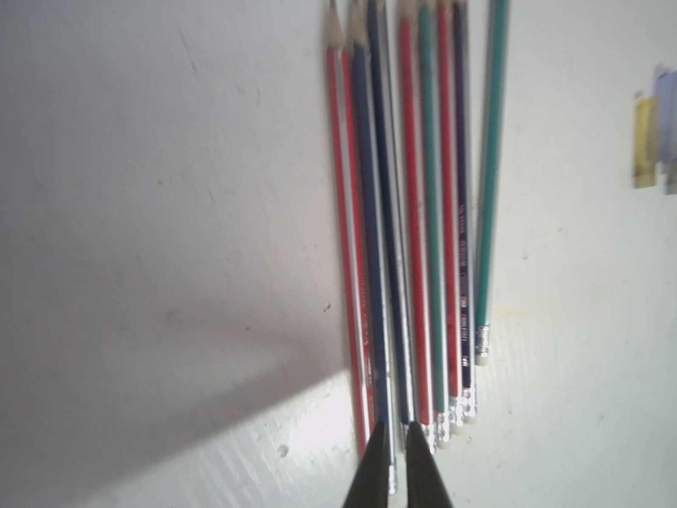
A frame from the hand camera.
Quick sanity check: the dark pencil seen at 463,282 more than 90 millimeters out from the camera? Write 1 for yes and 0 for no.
1
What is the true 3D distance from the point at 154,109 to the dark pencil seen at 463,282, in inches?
Straight line: 5.0 inches.
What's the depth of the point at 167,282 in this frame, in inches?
3.9 inches, roughly.
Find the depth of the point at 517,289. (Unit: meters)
Close to 0.140 meters.
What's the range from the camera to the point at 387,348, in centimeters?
About 12.0 centimeters from the camera.
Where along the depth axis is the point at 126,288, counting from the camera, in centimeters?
It's 9.7 centimeters away.
